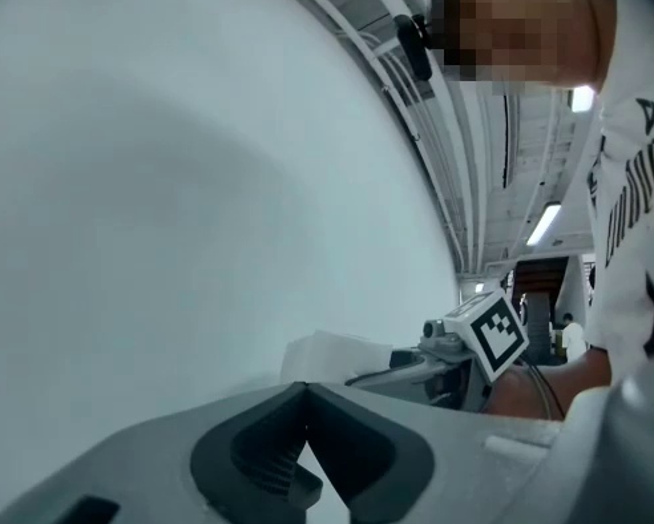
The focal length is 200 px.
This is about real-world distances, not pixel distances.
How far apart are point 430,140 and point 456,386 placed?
5.824ft

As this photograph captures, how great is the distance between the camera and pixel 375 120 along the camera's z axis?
0.87 metres

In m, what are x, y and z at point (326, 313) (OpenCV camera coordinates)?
(0.000, 0.095, 0.363)

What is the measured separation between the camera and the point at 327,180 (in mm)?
436

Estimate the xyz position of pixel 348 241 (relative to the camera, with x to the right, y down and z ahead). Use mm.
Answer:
(51, -48, 470)

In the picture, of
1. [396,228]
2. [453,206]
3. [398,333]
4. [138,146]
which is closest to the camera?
[138,146]

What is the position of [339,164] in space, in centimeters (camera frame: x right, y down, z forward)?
(3.5, -25.0, 49.8)

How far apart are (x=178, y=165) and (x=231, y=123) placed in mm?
121

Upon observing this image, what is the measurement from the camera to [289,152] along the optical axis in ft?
1.15

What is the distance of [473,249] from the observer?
3.08 metres

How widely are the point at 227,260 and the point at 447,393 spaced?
0.921 ft

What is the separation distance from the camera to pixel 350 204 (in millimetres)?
505

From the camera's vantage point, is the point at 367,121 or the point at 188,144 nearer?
the point at 188,144

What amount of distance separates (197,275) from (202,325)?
5.5 centimetres

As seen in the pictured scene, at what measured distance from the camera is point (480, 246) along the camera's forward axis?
2819 millimetres

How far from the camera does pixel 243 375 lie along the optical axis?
8.26 inches

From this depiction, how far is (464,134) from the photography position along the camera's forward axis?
1.26 metres

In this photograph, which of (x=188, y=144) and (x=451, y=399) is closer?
(x=451, y=399)

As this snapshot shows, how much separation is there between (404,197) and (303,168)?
773 millimetres

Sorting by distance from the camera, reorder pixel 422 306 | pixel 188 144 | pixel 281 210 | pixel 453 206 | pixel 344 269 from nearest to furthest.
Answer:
pixel 188 144, pixel 281 210, pixel 344 269, pixel 422 306, pixel 453 206

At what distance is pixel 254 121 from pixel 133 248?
27.4 centimetres

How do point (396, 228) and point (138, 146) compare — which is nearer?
point (138, 146)

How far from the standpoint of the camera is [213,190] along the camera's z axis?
22.2cm
